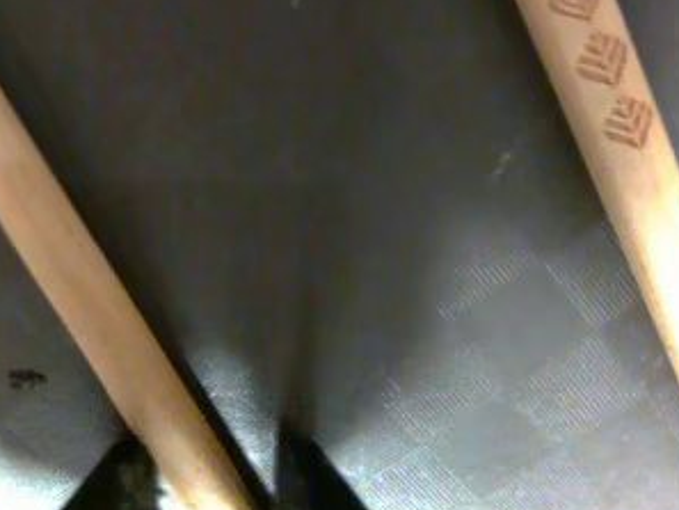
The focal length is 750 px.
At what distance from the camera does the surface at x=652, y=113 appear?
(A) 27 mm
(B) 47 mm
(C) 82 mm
C
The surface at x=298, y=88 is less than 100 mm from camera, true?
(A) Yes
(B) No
A
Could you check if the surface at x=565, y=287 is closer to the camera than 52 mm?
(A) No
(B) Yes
A
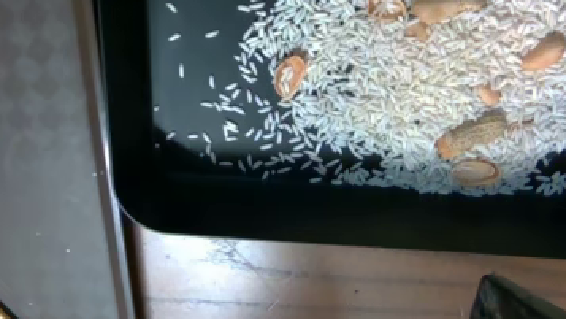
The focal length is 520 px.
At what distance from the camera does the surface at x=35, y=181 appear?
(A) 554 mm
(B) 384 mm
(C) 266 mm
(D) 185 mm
C
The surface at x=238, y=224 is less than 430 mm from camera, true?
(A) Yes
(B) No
A
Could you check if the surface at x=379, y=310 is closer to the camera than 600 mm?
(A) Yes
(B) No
A
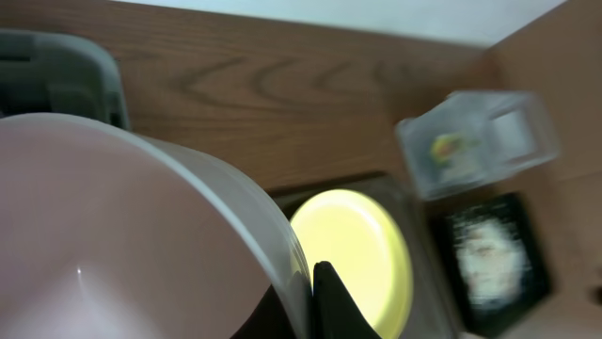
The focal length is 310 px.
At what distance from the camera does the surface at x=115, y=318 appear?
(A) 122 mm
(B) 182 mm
A
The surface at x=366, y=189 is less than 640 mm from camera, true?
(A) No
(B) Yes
B
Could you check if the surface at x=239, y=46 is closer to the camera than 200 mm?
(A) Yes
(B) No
B
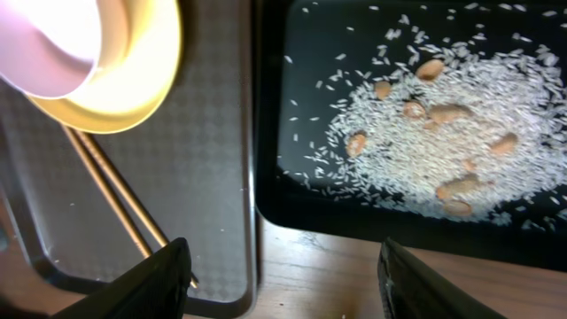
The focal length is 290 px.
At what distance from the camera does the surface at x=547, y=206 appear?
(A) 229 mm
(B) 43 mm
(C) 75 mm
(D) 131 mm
A
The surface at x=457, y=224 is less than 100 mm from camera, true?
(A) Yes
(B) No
B
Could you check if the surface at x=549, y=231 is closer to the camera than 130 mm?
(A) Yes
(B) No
B
